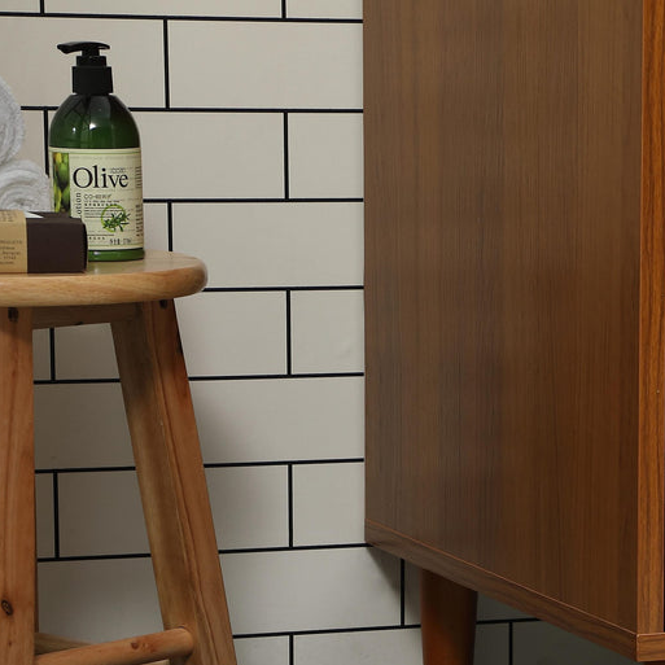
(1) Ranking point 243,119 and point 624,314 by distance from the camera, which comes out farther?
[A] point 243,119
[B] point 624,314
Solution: A
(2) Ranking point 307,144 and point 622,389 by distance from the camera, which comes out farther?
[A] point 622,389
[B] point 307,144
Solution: B
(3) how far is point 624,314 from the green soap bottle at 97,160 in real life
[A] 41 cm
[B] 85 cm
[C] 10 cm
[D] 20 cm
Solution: A
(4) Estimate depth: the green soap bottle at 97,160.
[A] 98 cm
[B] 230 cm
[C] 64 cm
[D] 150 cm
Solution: B
